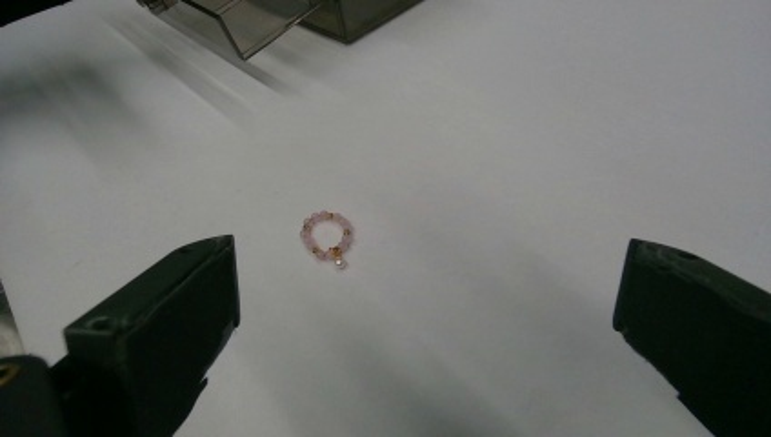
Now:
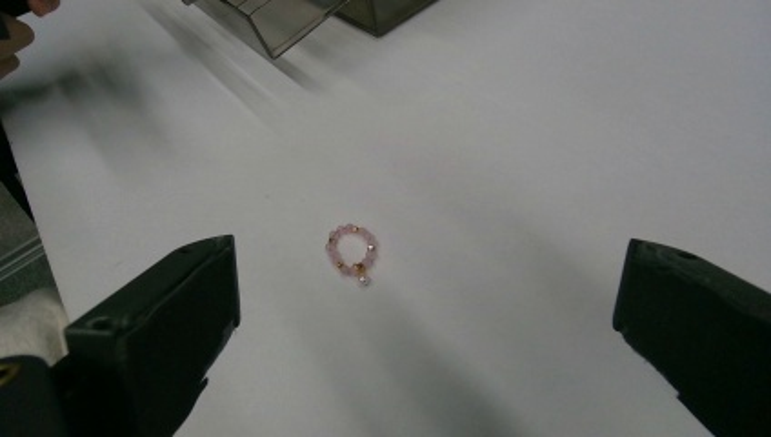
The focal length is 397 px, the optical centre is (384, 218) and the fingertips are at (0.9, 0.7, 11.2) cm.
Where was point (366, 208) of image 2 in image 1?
[341, 197]
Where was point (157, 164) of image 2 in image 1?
[123, 165]
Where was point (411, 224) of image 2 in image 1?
[387, 209]
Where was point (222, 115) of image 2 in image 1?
[192, 118]
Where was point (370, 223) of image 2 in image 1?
[344, 209]
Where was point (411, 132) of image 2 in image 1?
[385, 126]
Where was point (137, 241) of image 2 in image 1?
[99, 241]
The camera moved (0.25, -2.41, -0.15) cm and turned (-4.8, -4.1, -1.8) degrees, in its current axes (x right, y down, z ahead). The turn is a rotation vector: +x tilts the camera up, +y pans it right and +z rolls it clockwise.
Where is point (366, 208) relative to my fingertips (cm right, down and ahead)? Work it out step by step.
Match in image 1: (341, 197)
Lens distortion: small
Without the rotation = (341, 197) rotated by (4.8, 4.1, 1.8) degrees = (371, 163)
Disparity in y = 163 - 208 = -45 px
Pixels from centre = 163 - 218 = -55 px
Depth = (focal length · move down - pixels from centre · move ahead) / disparity = (397 · (-2.41) - (-55) · (-0.15)) / (-45) = (-956.77 - 8.25) / (-45) = -965.02 / (-45) = 21.4 cm
Right of the camera = (x - centre x) · depth / focal length = (366 - 384) · 21.4 / 397 = -1.0 cm
Down from the camera = (y - centre y) · depth / focal length = (208 - 218) · 21.4 / 397 = -0.5 cm
Offset = (right, down, depth) - fingertips = (-1.0, -0.5, 21.4) - (0.9, 0.7, 11.2) = (-1.9, -1.2, 10.2) cm
Between the fingers? no
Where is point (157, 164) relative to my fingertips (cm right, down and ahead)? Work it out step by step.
Match in image 1: (123, 165)
Lens distortion: small
Without the rotation = (123, 165) rotated by (4.8, 4.1, 1.8) degrees = (161, 126)
Disparity in y = 126 - 164 = -38 px
Pixels from centre = 126 - 218 = -92 px
Depth = (focal length · move down - pixels from centre · move ahead) / disparity = (397 · (-2.41) - (-92) · (-0.15)) / (-38) = (-956.77 - 13.8) / (-38) = -970.57 / (-38) = 25.5 cm
Right of the camera ≈ -14.7 cm
Down from the camera ≈ -3.5 cm
Offset = (right, down, depth) - fingertips = (-14.7, -3.5, 25.5) - (0.9, 0.7, 11.2) = (-15.6, -4.2, 14.3) cm
Between the fingers? no
